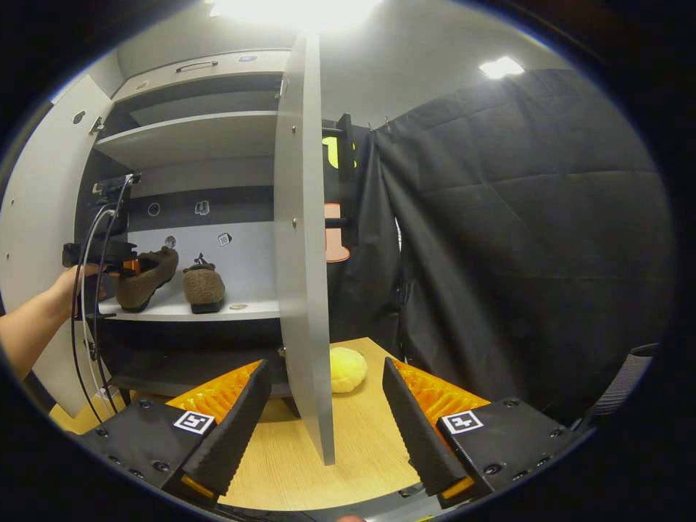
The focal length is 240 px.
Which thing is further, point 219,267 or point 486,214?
point 486,214

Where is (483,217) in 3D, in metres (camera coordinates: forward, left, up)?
(0.742, -0.508, 0.182)

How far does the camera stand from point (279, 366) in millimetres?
477

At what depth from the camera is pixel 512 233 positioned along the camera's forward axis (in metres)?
0.645

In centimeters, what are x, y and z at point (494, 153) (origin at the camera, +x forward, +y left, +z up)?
(65.4, -56.5, 45.9)

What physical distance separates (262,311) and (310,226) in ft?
1.018

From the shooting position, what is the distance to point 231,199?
0.636 m

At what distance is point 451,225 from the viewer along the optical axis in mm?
878

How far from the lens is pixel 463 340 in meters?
0.806

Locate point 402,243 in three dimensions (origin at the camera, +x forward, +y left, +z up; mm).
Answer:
(1176, -281, 100)

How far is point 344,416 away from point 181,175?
95.1 cm

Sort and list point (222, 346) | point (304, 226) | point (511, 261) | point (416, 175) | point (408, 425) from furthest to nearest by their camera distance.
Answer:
point (416, 175) > point (511, 261) > point (222, 346) > point (304, 226) > point (408, 425)

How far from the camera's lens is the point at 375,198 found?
3.999 ft

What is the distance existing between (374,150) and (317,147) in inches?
50.90

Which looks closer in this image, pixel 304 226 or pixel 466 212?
pixel 304 226

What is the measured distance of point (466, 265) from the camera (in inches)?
32.64

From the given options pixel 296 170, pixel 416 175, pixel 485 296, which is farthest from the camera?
pixel 416 175

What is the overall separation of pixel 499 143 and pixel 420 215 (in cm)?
54.3

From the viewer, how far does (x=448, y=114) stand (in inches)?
31.69

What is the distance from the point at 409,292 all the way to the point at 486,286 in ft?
1.436

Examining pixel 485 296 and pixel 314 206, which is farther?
pixel 485 296

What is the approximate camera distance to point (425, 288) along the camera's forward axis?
1.035 m

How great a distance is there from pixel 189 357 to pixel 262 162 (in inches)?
27.91
